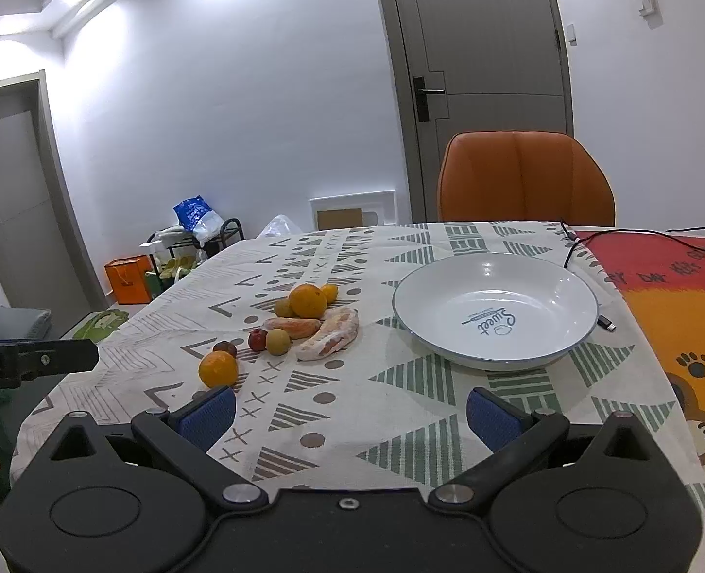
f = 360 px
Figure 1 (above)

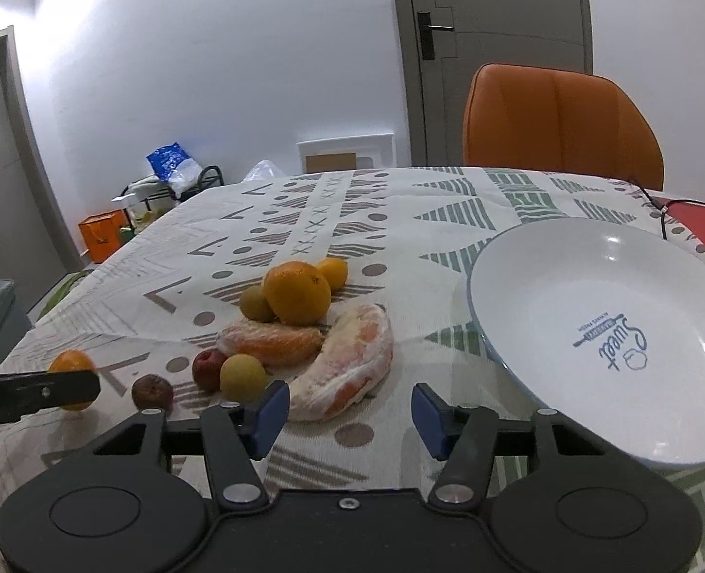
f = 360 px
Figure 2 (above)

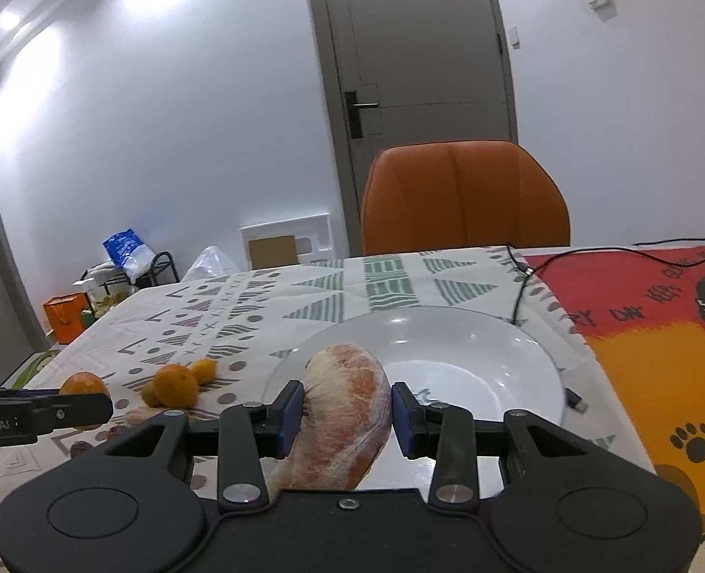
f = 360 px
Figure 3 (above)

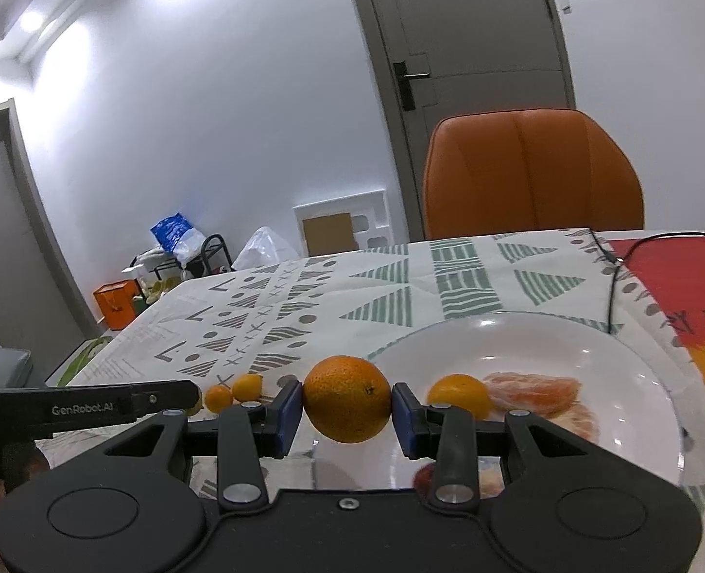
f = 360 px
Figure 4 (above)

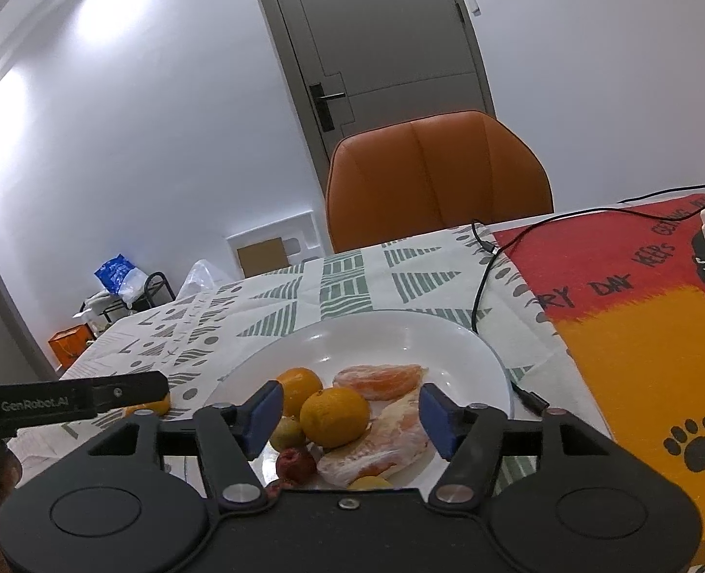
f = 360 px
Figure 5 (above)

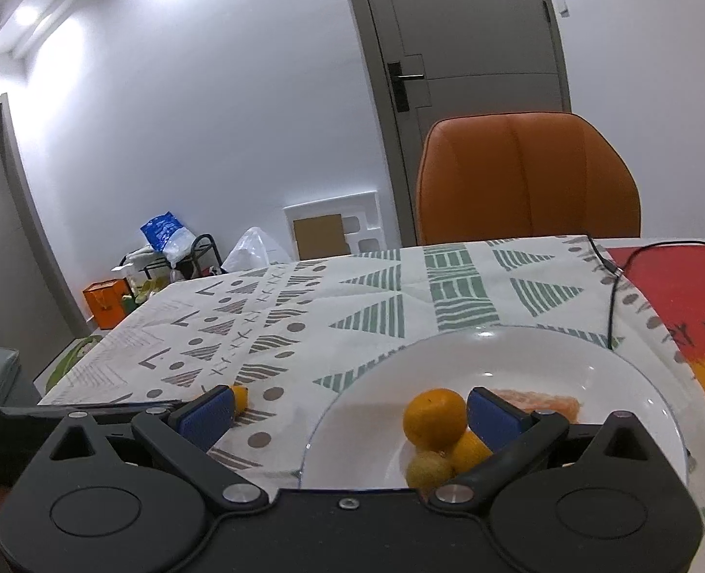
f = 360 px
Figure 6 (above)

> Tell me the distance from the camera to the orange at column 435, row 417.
0.19 m.
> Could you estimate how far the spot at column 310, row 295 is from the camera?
0.42 m.
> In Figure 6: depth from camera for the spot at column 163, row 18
1.33 m.
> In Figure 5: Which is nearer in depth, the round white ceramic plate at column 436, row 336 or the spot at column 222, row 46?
The round white ceramic plate at column 436, row 336.
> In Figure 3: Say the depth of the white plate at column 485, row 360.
0.27 m.
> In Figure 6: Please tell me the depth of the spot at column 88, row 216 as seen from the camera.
1.98 m.
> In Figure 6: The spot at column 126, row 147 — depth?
1.72 m.
